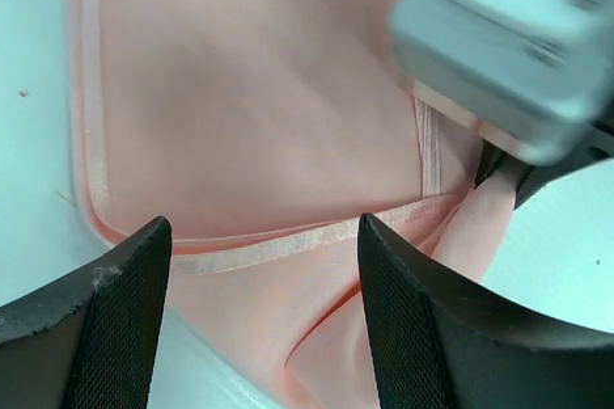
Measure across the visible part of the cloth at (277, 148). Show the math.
True size ≈ 19.0 cm
Edges: (76, 160), (476, 137)
Size in pixels = √((476 − 76)² + (160 − 137)²) = 401 px
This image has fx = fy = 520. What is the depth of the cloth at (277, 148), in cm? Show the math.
Depth = focal length × true size ÷ size in pixels = 520 × 19.0 ÷ 401 = 24.6 cm
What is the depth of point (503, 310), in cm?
8.3
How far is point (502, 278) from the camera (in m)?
0.250
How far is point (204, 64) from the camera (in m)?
0.232
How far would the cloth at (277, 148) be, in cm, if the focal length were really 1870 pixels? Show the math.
Depth = focal length × true size ÷ size in pixels = 1870 × 19.0 ÷ 401 = 88.6 cm
